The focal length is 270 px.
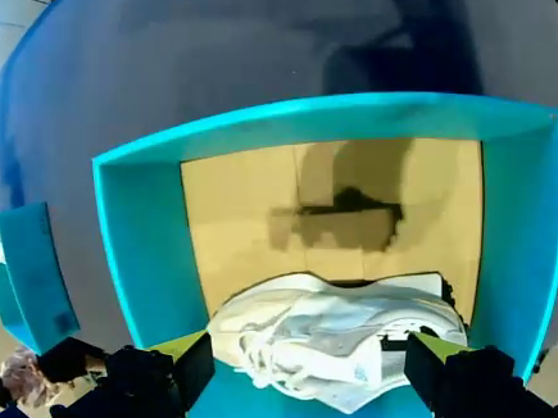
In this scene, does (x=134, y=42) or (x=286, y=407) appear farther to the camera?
(x=134, y=42)

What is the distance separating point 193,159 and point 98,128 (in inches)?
8.64

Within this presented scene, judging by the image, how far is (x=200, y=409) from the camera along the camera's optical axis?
244 mm

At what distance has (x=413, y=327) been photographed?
203mm

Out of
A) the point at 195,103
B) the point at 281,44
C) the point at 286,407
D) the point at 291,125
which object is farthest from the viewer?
the point at 195,103

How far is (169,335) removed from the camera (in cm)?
26.1

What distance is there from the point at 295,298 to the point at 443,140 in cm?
23.3

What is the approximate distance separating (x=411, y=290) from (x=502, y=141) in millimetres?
185

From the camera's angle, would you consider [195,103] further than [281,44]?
Yes

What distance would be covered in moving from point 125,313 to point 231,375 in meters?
0.169

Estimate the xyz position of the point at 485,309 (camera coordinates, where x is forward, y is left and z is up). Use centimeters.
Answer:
(23.0, -23.7, -11.3)

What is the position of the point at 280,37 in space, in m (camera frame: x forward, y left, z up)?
(0.279, 0.004, 0.205)

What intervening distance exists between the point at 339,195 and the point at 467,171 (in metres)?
0.150

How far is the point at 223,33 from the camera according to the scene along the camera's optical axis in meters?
0.294

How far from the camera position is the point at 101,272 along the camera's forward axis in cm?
40.8

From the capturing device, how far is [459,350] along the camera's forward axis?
0.231 ft

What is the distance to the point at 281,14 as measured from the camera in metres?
0.273

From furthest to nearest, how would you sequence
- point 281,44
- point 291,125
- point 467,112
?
point 281,44, point 291,125, point 467,112

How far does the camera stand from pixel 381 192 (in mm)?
274

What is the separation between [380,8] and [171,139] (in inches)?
10.97

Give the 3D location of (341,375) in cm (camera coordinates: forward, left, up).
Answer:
(20.4, -5.3, -14.7)

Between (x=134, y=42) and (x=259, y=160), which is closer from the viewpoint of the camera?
(x=259, y=160)

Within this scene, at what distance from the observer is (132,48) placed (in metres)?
0.331
